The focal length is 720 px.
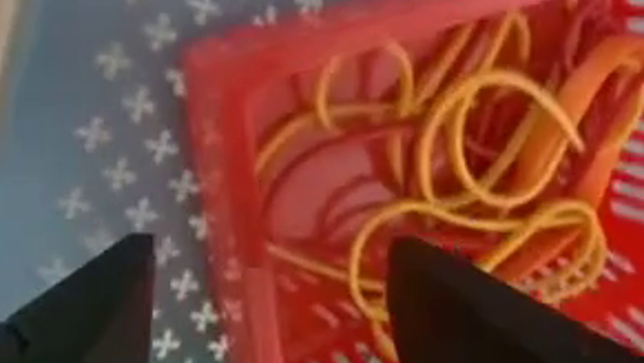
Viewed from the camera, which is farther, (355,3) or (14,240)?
(355,3)

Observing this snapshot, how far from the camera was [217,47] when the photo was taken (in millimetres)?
148

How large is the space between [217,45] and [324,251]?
0.191 ft

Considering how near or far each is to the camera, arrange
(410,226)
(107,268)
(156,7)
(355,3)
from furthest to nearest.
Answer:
(410,226) > (355,3) > (156,7) > (107,268)

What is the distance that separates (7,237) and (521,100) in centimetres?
12.6

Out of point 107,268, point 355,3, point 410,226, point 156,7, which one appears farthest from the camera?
point 410,226

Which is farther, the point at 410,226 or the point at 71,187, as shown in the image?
the point at 410,226

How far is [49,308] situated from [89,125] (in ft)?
0.234

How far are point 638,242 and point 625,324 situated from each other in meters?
0.025

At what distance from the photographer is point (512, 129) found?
19.0 centimetres

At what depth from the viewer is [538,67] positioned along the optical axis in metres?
0.188

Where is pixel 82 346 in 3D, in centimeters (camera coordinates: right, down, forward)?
(-2.3, 1.6, 6.7)

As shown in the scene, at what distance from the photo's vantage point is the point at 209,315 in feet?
0.565

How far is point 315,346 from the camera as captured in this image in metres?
0.188

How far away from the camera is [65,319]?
0.239 feet

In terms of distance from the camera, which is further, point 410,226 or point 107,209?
point 410,226

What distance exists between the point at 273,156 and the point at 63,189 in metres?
0.045

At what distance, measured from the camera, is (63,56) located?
0.434ft

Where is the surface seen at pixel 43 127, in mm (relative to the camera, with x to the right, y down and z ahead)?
(-55, -11, 135)

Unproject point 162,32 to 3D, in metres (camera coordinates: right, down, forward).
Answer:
(-0.032, -0.030, 0.141)

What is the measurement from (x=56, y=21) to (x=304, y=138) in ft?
0.193

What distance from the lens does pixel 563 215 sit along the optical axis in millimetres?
202

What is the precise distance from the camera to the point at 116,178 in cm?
14.7
